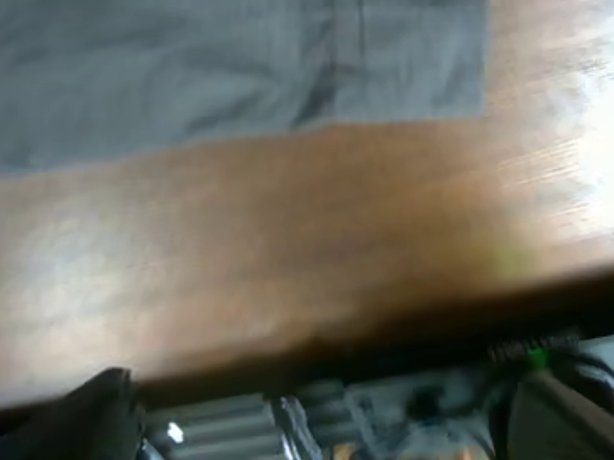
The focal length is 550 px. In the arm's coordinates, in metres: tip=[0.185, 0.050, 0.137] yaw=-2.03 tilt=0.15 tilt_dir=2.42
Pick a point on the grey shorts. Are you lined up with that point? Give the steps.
Grey shorts: pixel (32, 31)
Spot straight below the gripper: (340, 83)
Offset right in the picture: about -0.121 m
Offset up in the picture: about 0.018 m
Picture right, in the arm's axes = (cos(yaw), sin(yaw)) = (cos(-2.03), sin(-2.03)) = (-0.443, -0.896)
Picture up, in the arm's axes = (-sin(yaw), cos(yaw)) = (0.896, -0.443)
Move = offset right * picture right + offset up * picture up = -0.121 * (-0.443, -0.896) + 0.018 * (0.896, -0.443) = (0.070, 0.100) m
New position = tip + move = (0.185, 0.050) + (0.070, 0.100) = (0.255, 0.150) m
Length of the move = sqrt(0.070^2 + 0.100^2) = 0.122 m
Lined up (within 0.02 m)? 0.122 >= 0.02, so no
